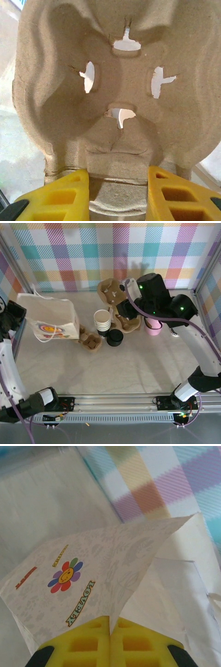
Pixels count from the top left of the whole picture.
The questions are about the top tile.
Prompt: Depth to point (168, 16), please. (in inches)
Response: 3.9in

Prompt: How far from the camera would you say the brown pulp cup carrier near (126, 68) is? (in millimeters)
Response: 132mm

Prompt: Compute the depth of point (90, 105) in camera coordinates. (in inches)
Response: 4.9in

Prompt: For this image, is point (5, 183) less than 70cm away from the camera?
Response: Yes

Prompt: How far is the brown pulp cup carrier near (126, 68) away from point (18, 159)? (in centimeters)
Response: 54.0cm

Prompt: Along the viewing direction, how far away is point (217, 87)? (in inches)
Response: 3.3in

